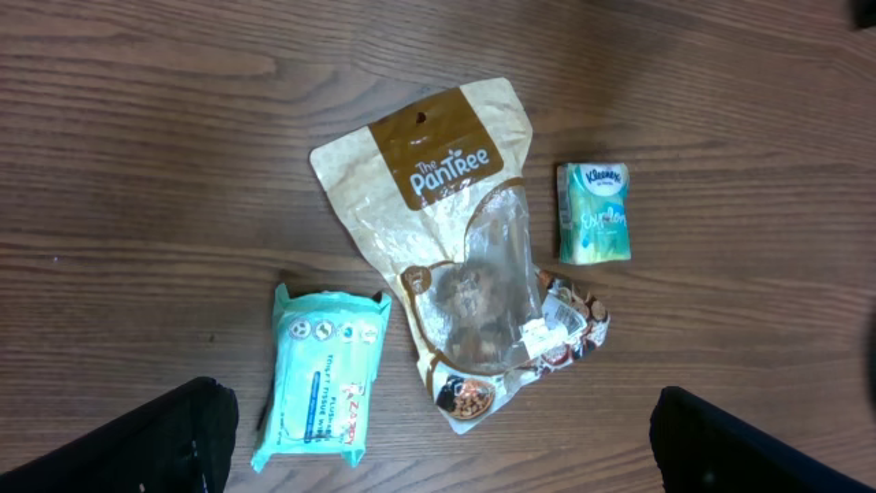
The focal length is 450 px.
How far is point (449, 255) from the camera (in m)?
0.308
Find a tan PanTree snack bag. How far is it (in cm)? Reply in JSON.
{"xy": [418, 175], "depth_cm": 28.5}
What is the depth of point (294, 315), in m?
0.286
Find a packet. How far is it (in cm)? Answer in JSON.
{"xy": [330, 323], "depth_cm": 29.3}
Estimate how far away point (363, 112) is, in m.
0.300
